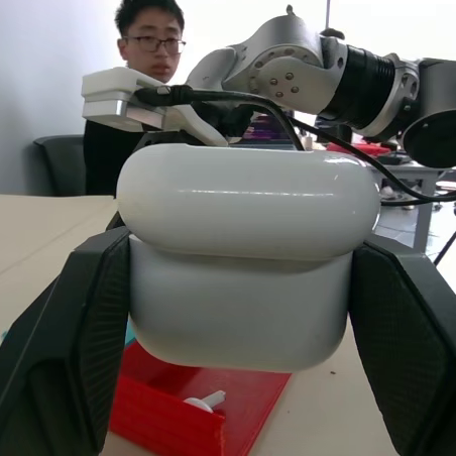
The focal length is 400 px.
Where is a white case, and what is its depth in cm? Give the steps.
Position in the image: (245, 264)
Edges: (130, 250), (350, 266)
Size in pixels = sqrt((350 - 130)^2 + (266 - 250)^2) = 221 px
True size: about 4.8 cm
Distance from the camera = focal length * true size / size in pixels = 400 * 4.8 / 221 = 8.7 cm
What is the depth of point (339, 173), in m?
0.079
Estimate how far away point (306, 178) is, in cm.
7.9
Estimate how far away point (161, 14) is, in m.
0.912
